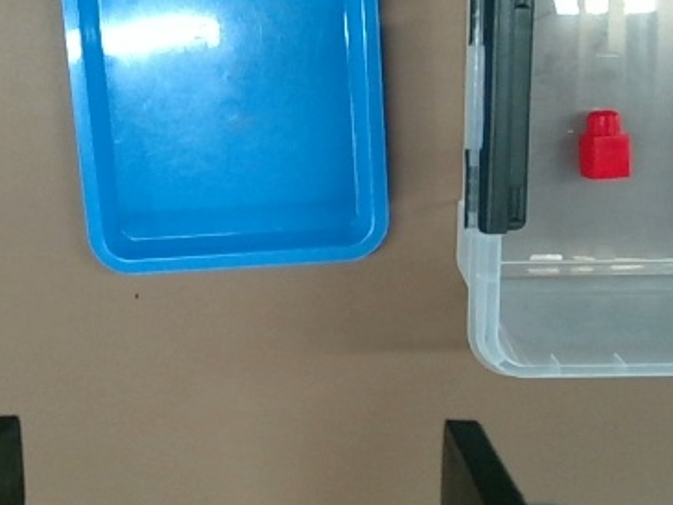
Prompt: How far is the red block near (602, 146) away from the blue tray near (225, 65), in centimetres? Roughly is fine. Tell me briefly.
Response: distance from the red block near (602, 146) to the blue tray near (225, 65) is roughly 33 cm

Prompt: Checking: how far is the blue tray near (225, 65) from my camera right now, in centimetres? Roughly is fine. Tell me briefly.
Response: The blue tray near (225, 65) has a depth from the camera of 63 cm.

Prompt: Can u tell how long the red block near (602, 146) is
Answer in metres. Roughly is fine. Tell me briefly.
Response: The overall length of the red block near (602, 146) works out to 0.06 m.

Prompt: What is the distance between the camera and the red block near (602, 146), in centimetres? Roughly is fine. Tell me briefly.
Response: The distance from the camera to the red block near (602, 146) is 60 cm.

